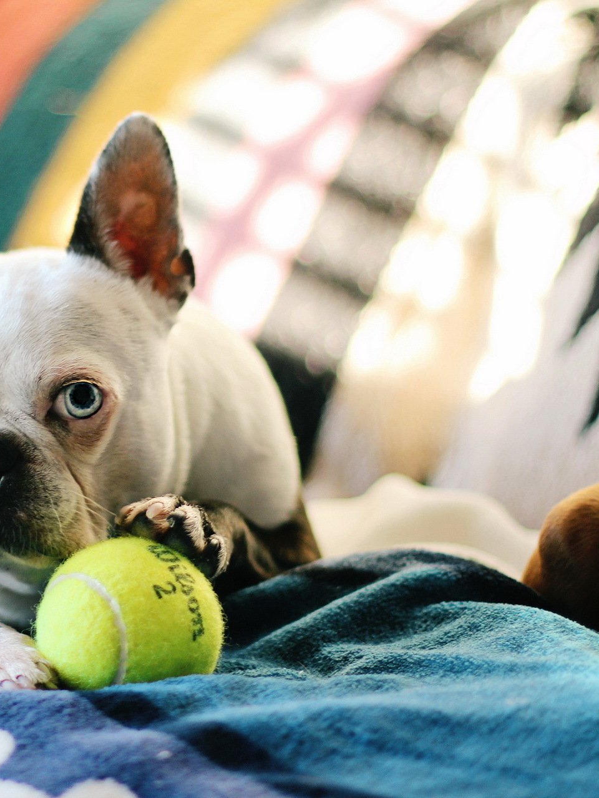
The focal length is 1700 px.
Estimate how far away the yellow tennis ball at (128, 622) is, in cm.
58.2
